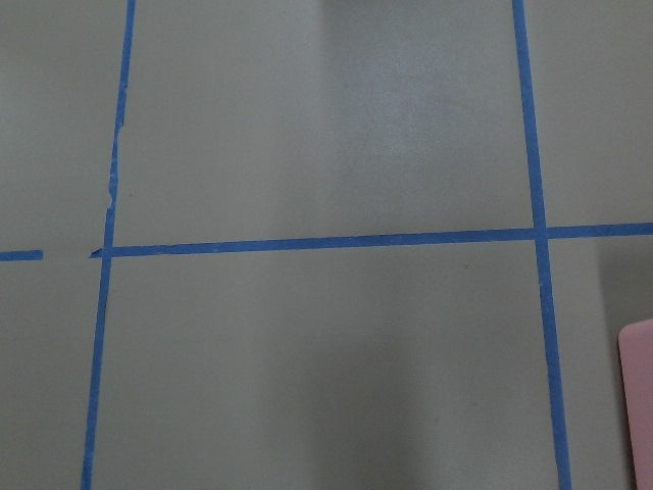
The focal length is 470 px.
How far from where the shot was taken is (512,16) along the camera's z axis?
443 millimetres

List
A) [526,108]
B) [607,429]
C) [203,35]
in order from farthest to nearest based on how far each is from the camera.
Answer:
[203,35]
[526,108]
[607,429]

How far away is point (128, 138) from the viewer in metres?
0.49

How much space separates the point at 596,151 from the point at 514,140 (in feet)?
0.22

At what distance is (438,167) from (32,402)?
44.1cm

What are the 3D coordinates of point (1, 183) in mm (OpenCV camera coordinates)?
(-348, -64, 502)

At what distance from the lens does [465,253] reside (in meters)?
0.41

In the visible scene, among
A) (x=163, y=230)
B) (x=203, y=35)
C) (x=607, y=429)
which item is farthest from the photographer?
(x=203, y=35)

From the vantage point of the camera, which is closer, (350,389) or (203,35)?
(350,389)

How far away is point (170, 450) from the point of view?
0.42 meters

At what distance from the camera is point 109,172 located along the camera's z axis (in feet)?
1.58

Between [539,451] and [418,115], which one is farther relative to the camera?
[418,115]

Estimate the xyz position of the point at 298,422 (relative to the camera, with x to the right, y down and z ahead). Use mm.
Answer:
(-25, 152, 403)

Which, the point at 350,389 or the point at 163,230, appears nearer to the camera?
the point at 350,389

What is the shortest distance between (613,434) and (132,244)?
0.45 meters

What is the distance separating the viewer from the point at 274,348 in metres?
0.42

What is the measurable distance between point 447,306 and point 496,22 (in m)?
0.27

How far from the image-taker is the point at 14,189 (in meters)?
0.50

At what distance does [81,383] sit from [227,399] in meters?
0.15

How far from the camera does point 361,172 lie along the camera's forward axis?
43.8 cm

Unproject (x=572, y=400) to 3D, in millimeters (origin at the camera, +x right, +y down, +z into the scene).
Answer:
(194, 124, 372)

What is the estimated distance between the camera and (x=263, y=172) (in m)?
0.45

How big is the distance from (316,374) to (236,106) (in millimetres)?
271
